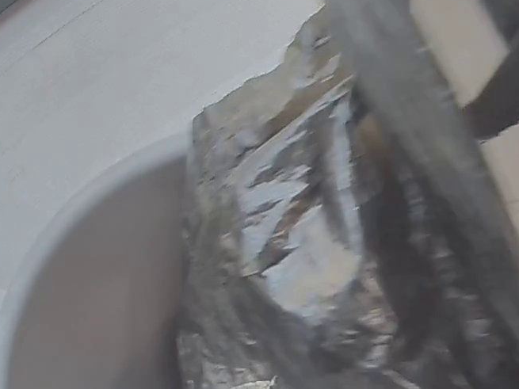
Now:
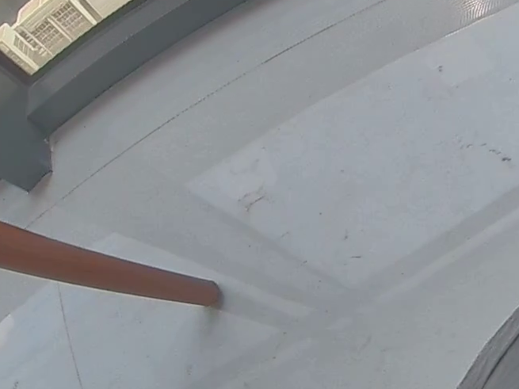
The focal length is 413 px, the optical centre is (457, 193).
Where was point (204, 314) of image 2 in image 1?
out of view
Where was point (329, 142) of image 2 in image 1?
[82, 110]
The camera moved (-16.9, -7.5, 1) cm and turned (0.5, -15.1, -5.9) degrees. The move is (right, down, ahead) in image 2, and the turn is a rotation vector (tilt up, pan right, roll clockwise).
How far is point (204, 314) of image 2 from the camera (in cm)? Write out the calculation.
Same point in image 1: out of view, so can't triangulate
Estimated depth: about 39.6 cm
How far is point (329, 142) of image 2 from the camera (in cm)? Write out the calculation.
Same point in image 1: (82, 110)
Lens distortion: too large to triangulate
Estimated depth: about 47.8 cm
